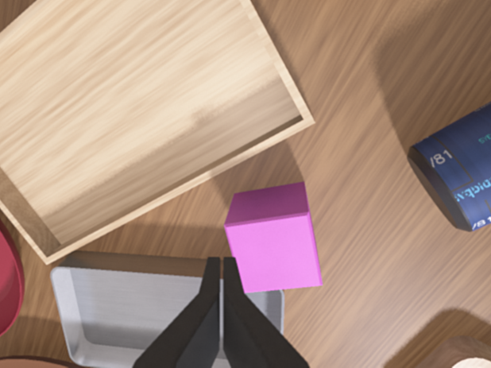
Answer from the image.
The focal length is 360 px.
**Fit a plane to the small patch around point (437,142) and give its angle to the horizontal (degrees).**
around 79 deg

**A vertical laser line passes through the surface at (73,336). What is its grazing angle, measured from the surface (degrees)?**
around 0 deg

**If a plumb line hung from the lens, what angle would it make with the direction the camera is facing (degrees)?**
around 23 deg

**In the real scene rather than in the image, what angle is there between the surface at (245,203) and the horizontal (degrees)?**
around 90 deg

